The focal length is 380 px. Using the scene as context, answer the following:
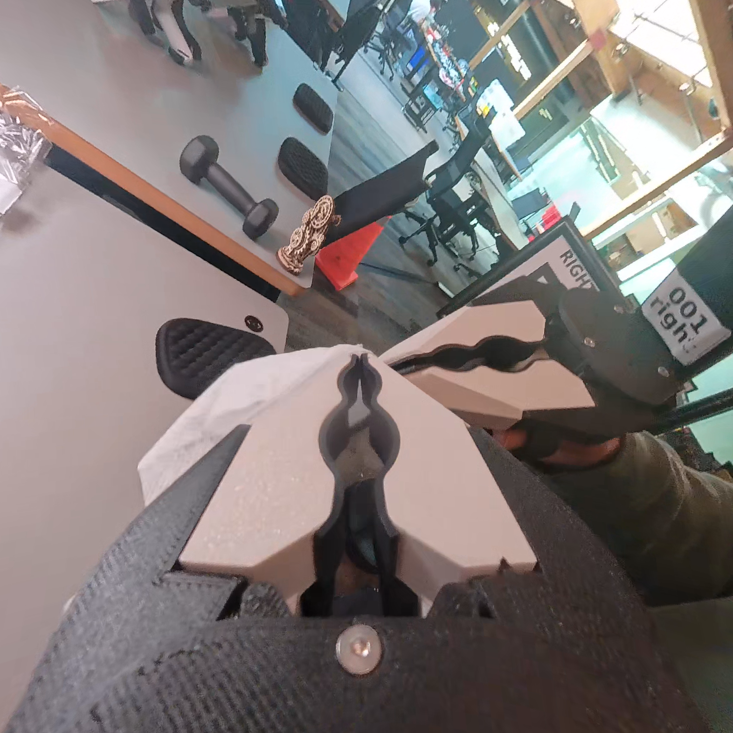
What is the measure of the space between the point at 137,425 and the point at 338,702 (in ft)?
1.545

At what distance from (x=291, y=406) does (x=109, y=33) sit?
2.958ft

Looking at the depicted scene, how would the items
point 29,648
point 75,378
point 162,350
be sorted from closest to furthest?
point 29,648, point 75,378, point 162,350

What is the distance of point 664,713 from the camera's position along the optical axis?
0.045 m

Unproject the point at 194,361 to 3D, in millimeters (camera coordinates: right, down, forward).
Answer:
(-234, -4, 507)

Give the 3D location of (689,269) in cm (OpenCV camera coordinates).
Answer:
(14.7, -4.3, 17.8)

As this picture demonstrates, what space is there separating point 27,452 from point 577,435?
460 millimetres

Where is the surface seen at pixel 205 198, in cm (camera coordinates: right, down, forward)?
(-26.2, -26.7, 62.4)

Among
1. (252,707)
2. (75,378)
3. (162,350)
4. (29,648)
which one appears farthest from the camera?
(162,350)

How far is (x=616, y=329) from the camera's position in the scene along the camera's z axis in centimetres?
19.9

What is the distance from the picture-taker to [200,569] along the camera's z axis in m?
0.061

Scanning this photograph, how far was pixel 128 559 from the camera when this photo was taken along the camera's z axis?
6.2 centimetres

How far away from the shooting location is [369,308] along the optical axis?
2.505 metres

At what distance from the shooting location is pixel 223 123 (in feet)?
2.579

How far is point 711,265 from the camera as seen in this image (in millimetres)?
168

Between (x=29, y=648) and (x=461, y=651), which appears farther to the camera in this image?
(x=29, y=648)

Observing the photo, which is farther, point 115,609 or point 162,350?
point 162,350

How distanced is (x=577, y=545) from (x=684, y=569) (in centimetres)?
31.6

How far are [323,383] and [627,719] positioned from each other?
0.296 ft

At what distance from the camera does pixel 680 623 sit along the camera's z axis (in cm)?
24.9

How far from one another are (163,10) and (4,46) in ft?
1.106

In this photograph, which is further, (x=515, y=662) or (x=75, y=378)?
(x=75, y=378)

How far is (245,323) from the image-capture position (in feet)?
2.077
